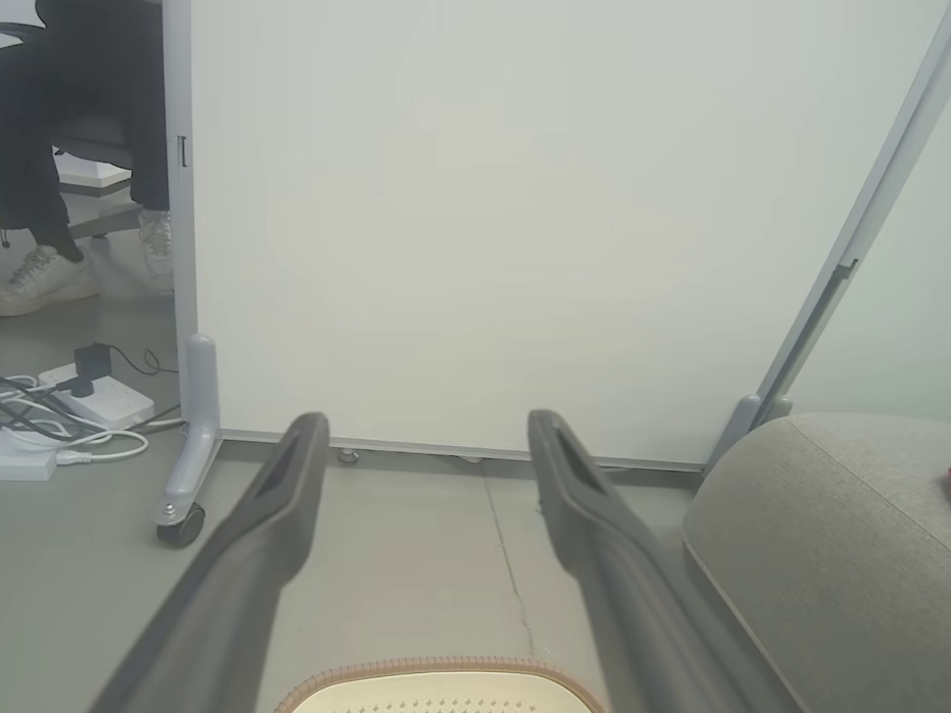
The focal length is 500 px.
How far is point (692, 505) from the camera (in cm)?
68.6
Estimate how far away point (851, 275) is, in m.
0.793
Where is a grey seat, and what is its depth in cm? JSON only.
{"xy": [915, 637], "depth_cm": 39.6}
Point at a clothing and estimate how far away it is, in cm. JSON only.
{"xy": [89, 70], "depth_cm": 100.8}
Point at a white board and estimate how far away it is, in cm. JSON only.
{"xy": [530, 185], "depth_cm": 66.0}
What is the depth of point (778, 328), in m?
0.830
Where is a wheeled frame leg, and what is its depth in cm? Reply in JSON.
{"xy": [179, 515], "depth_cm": 64.1}
